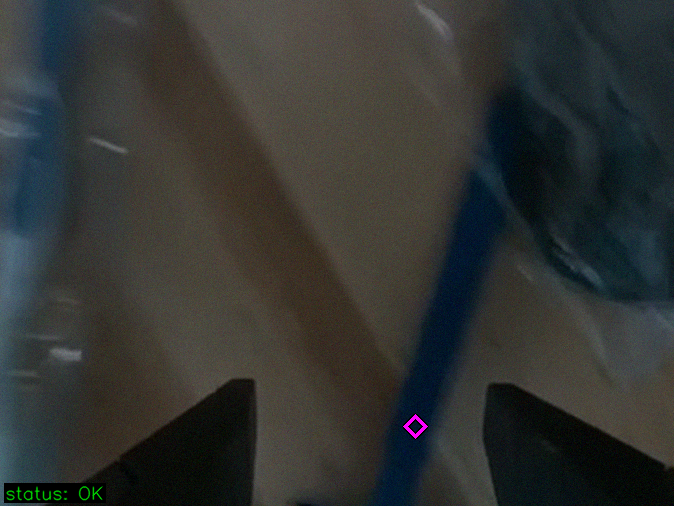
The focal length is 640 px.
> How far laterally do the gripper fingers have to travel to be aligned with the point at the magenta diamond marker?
Right 0.5 in
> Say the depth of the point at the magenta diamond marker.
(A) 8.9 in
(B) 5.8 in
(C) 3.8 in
B
